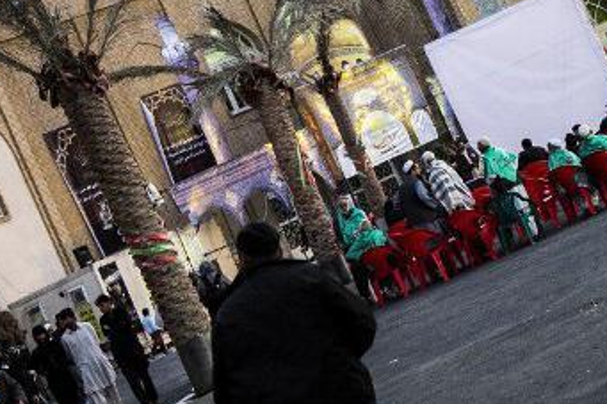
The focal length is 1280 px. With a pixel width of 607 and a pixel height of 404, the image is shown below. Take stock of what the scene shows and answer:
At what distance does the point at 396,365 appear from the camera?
10.8 meters

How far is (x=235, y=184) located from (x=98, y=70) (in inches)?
587

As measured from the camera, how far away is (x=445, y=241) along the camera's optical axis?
16.2m

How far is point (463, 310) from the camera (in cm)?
1225

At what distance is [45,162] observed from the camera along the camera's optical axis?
2985cm

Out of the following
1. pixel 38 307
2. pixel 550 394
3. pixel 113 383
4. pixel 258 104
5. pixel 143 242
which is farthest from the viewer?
pixel 38 307

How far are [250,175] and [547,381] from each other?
69.0 feet

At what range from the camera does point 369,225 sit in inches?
707

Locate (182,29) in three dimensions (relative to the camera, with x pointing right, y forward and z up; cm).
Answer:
(-299, 3174, 428)

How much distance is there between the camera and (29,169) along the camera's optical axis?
29.6 m

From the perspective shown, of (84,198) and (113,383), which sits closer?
(113,383)

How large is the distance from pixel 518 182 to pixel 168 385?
21.0 feet

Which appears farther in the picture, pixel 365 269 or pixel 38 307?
pixel 38 307

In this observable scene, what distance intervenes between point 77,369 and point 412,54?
16199mm

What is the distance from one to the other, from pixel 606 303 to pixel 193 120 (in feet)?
73.4

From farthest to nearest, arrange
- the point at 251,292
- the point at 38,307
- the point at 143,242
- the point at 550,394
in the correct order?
the point at 38,307 > the point at 143,242 > the point at 550,394 > the point at 251,292

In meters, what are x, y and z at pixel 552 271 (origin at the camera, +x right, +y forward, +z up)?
(2.35, 11.98, -0.66)

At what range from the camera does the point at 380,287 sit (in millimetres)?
16779

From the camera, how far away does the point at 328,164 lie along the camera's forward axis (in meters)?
27.8

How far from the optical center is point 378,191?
22.6 metres

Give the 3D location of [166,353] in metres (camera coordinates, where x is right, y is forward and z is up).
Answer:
(-2.76, 26.59, -3.05)

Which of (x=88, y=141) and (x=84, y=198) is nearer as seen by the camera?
(x=88, y=141)

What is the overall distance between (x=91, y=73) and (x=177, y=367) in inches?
393
